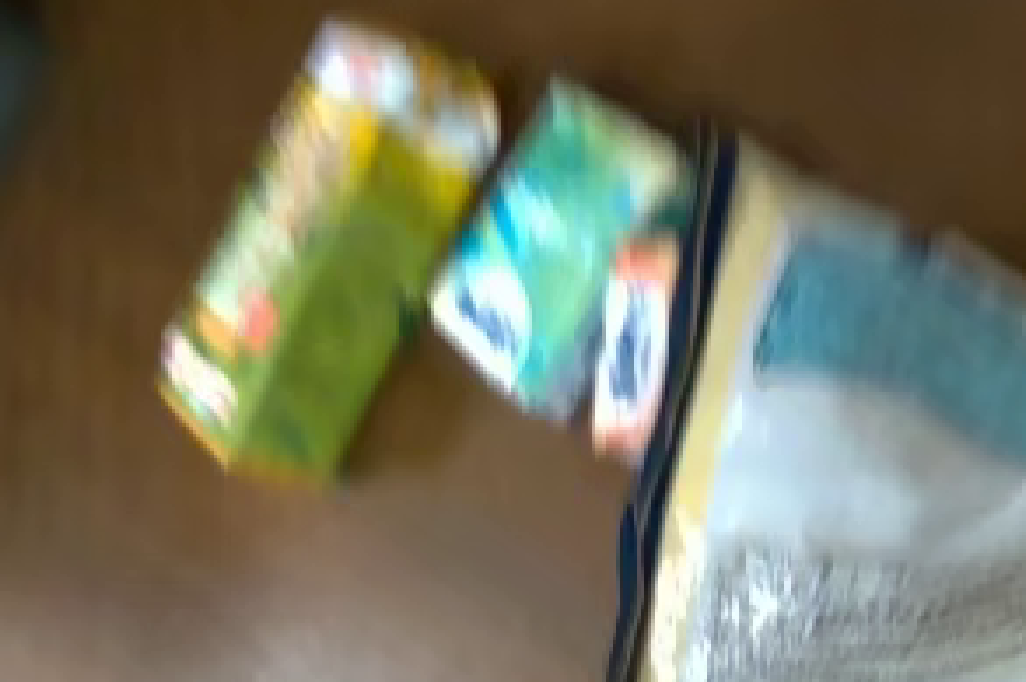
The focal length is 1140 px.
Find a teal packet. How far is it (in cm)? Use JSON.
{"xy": [593, 169], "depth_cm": 29.4}
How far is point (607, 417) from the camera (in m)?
0.282
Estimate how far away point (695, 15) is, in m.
0.326
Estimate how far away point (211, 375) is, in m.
0.337
